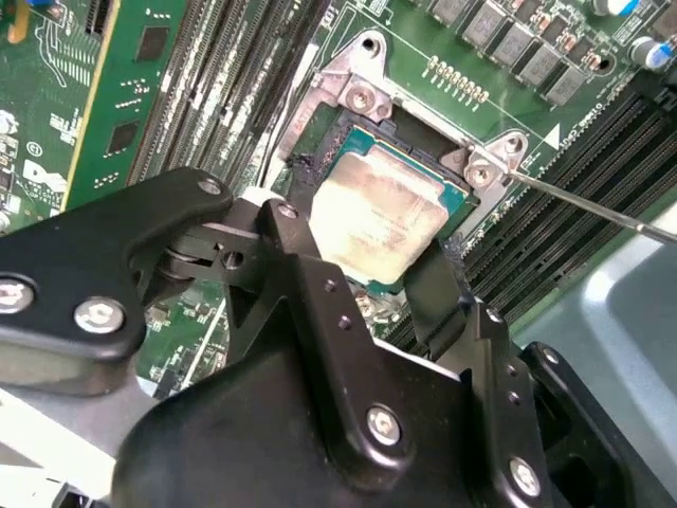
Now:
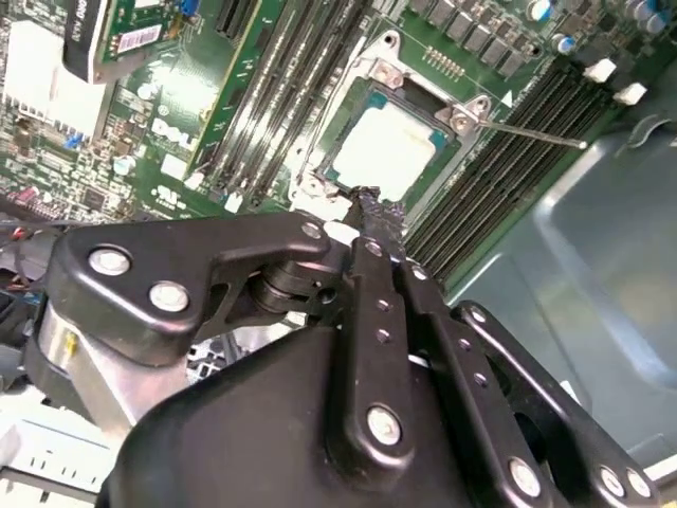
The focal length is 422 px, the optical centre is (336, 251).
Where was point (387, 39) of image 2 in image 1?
[367, 45]
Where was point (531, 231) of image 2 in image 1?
[578, 323]
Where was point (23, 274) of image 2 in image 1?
out of view
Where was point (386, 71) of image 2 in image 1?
[365, 95]
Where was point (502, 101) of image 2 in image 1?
[546, 139]
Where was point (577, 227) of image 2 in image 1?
[656, 334]
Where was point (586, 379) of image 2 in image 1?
out of view
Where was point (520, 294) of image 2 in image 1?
hidden
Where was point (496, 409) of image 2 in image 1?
on the gripper
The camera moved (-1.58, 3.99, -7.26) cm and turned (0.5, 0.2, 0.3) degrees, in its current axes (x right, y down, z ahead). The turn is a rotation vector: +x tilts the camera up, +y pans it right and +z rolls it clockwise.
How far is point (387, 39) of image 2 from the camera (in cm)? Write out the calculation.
In image 1: (367, 45)
Lens distortion: small
Without the rotation = (367, 45) rotated by (-0.5, -0.2, -0.3) degrees = (364, 49)
Parallax in x = 364 − 387 = -23 px
Pixels from centre = 364 − 336 = 28 px
Depth = (focal length × move right − pixels from centre × move ahead) / parallax = (422 × (-1.58) − 28 × (-7.26)) / (-23) = (-666.76 − (-203.28)) / (-23) = -463.48 / (-23) = 20.2 cm
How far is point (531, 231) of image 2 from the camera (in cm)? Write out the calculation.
In image 1: (578, 323)
Lens distortion: small
Without the rotation = (578, 323) rotated by (-0.5, -0.2, -0.3) degrees = (577, 325)
Parallax in y = 325 − 231 = 94 px
Pixels from centre = 325 − 251 = 74 px
Depth = (focal length × move down − pixels from centre × move ahead) / parallax = (422 × 3.99 − 74 × (-7.26)) / 94 = (1683.78 − (-537.24)) / 94 = 2221.02 / 94 = 23.6 cm
